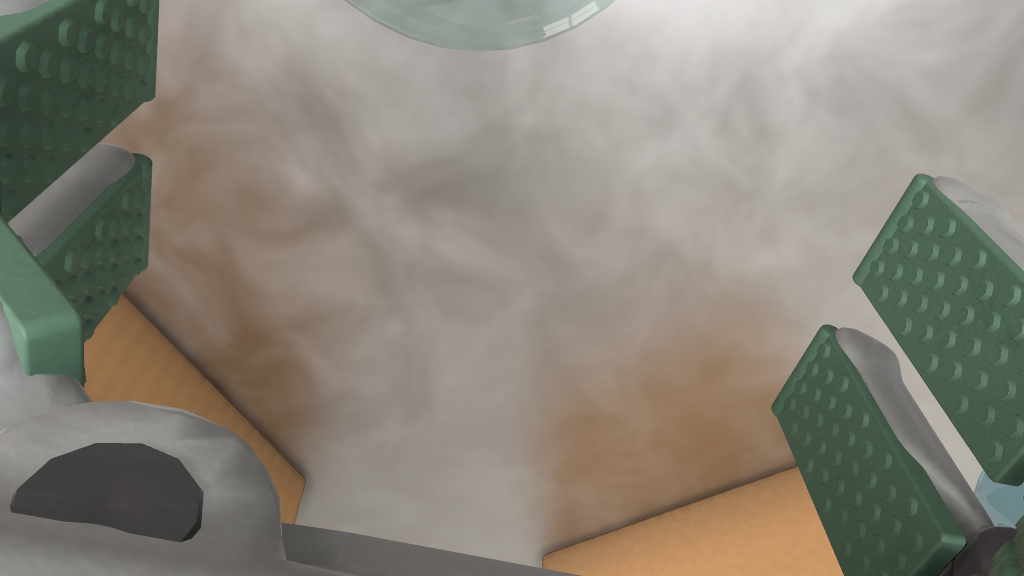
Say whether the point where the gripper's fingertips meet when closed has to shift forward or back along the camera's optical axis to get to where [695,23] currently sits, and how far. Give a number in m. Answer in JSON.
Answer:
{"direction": "forward", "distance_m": 0.211}

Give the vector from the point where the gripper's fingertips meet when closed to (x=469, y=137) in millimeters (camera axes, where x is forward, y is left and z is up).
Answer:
(238, 20, 57)

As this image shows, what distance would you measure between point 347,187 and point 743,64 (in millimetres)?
187

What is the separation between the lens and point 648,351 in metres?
0.437

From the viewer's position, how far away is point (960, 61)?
350 mm

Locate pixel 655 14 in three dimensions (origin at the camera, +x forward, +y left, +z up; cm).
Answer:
(33.7, -6.0, 11.4)

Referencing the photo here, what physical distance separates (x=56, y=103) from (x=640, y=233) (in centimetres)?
32.9

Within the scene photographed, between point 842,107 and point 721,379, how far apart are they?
162 millimetres

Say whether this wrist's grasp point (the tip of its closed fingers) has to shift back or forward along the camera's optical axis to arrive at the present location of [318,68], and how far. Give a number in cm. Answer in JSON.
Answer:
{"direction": "forward", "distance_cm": 22.0}

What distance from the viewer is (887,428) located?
11.9 cm

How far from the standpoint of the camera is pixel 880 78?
353 millimetres

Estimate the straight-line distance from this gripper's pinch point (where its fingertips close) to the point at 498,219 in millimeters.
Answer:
263

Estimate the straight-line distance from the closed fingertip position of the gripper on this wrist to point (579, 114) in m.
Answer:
0.244

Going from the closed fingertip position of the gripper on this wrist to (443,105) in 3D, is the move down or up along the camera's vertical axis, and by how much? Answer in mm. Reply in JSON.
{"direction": "up", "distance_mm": 70}

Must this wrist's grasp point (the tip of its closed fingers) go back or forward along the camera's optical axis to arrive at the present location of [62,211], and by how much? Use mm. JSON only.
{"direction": "back", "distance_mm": 24}

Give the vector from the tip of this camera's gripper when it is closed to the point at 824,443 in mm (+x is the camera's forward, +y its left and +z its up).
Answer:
(3, -50, -36)

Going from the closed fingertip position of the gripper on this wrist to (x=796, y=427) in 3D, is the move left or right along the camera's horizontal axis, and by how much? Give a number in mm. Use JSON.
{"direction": "right", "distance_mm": 49}

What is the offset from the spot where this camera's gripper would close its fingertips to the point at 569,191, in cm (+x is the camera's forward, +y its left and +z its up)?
(25.4, -2.6, 3.5)

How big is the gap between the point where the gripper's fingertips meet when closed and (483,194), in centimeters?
25.7

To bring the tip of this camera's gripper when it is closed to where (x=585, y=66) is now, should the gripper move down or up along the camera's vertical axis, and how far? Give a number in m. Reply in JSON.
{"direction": "up", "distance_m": 0.085}
